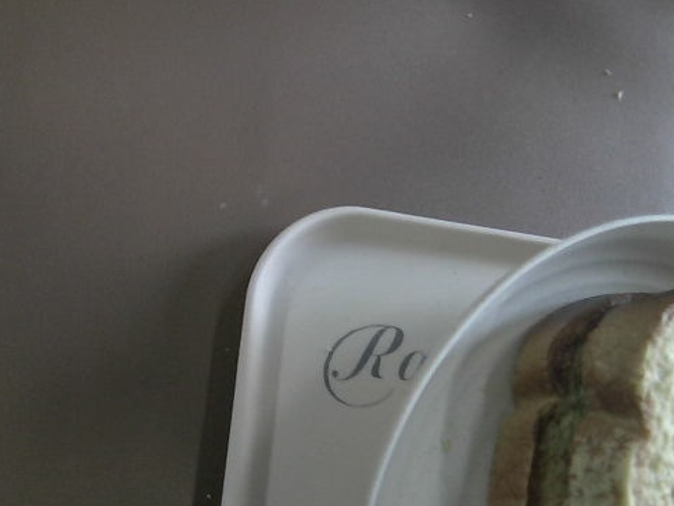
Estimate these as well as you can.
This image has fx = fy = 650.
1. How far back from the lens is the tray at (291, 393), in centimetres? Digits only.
20.1
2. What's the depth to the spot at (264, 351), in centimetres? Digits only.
19.9
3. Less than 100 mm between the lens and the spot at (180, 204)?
no
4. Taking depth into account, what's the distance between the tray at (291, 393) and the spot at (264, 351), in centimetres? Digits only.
1.6
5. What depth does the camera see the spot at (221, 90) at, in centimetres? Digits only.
21.3
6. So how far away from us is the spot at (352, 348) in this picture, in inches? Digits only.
8.2
